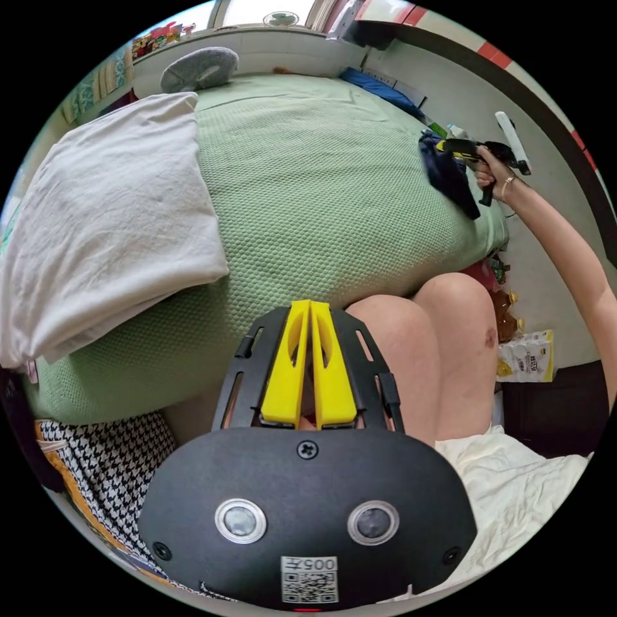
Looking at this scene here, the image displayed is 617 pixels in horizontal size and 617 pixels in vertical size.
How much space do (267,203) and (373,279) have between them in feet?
0.586

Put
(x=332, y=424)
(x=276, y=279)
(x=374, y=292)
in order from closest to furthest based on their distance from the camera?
(x=332, y=424) < (x=276, y=279) < (x=374, y=292)

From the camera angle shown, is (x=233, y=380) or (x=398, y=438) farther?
(x=233, y=380)

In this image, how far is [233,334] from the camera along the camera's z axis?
18.0 cm

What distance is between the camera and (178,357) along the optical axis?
16.6cm

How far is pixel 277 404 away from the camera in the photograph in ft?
0.213

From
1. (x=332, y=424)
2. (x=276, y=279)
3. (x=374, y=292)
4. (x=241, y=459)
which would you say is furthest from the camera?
(x=374, y=292)

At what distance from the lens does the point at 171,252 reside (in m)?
0.117

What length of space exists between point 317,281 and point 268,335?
0.129 meters

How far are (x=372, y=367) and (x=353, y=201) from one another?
25.6cm

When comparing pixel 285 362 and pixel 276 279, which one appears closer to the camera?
pixel 285 362

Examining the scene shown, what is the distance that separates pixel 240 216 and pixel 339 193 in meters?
0.150

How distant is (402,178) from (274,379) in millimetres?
420

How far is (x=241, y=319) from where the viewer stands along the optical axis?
0.182 meters

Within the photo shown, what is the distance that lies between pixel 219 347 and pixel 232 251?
108 millimetres

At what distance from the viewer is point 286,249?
204 millimetres

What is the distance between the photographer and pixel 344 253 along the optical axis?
222mm

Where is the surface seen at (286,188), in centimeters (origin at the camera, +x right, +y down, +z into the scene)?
(-3.6, -18.2, 22.7)

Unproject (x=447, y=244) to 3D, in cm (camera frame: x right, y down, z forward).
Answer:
(27.7, -14.0, 29.2)

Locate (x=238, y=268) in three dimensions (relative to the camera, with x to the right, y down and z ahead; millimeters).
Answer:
(-81, -50, 188)

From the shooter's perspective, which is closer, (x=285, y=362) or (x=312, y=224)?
(x=285, y=362)

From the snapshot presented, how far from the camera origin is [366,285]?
235 mm

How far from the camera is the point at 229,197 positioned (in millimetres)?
207
